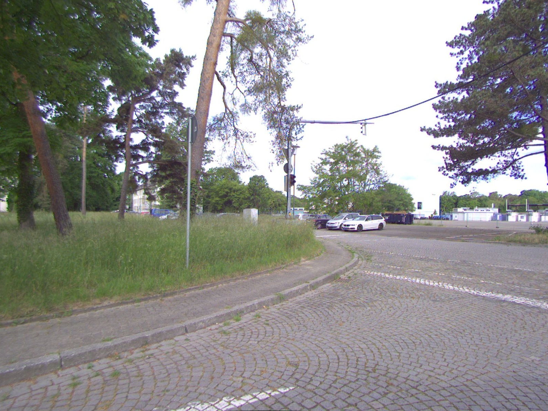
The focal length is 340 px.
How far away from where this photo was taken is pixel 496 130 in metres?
23.0

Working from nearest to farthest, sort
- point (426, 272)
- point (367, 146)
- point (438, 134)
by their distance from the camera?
point (426, 272)
point (438, 134)
point (367, 146)

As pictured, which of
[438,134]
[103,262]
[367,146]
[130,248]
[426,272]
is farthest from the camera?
[367,146]

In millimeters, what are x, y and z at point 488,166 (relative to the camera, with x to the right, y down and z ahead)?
(16963, -2925, 27063)

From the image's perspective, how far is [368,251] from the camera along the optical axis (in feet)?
46.4

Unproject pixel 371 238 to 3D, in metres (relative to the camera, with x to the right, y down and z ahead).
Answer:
(5.60, 1.84, 19.54)

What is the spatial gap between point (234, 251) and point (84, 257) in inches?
127

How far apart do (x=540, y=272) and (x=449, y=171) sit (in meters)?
21.0

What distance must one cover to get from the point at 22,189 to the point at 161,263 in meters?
12.5

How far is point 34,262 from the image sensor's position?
5454mm

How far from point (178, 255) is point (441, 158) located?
25.1m

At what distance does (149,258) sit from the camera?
22.0ft

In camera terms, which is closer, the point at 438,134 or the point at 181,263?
the point at 181,263

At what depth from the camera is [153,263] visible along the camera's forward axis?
6616 mm

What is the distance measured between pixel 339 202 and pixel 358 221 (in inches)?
352

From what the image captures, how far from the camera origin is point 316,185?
40320mm

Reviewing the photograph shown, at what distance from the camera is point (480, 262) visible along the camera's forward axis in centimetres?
1075

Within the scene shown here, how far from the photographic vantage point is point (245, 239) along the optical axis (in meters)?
9.13

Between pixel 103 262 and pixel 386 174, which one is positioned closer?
pixel 103 262

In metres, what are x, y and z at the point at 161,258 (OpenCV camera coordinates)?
(-2.25, 1.02, 6.67)

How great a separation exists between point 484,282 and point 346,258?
4210 mm

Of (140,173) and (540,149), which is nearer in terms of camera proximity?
(540,149)

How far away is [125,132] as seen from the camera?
2680cm
